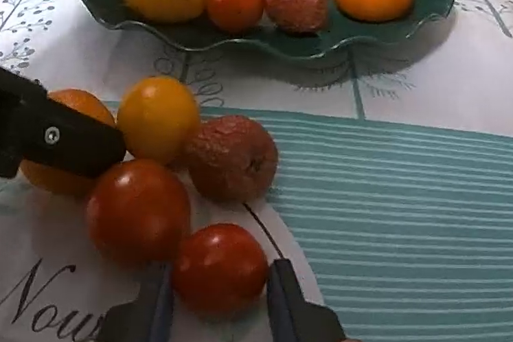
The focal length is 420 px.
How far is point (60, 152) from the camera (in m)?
0.116
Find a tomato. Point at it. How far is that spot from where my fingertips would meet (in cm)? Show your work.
Where the fingertips would meet: at (222, 276), depth ≈ 12.9 cm
Tomato: at (218, 268), depth ≈ 11.1 cm
Forward = object depth - fingertip depth = 11.1 - 12.9 = -1.8 cm
Right of the fingertips ≈ -0.1 cm
Down from the fingertips ≈ -0.8 cm
Straight-line distance = sqrt(forward^2 + right^2 + down^2) = sqrt((-1.8)^2 + (-0.1)^2 + (-0.8)^2) = 2.0 cm
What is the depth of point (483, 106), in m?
0.177
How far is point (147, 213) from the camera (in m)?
0.122
